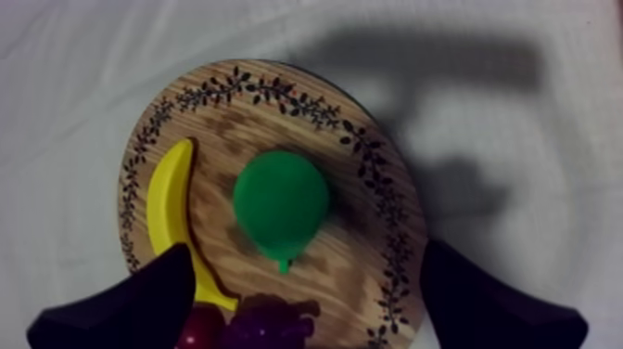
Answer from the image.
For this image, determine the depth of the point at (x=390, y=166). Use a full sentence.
The photo places the point at (x=390, y=166) at a depth of 8.9 in.
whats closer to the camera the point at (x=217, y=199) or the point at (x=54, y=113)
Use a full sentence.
Of the point at (x=217, y=199) and the point at (x=54, y=113), the shallower in depth is the point at (x=217, y=199).
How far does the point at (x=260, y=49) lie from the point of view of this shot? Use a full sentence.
The point at (x=260, y=49) sits 10.3 in from the camera.
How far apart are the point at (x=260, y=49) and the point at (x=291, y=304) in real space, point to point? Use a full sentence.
A string stretched from the point at (x=260, y=49) to the point at (x=291, y=304) would measure 7.9 in.
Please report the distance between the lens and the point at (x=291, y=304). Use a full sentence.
The distance between the lens and the point at (x=291, y=304) is 10.9 in.
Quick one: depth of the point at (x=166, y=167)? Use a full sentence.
Judging by eye, the point at (x=166, y=167) is 10.7 in from the camera.
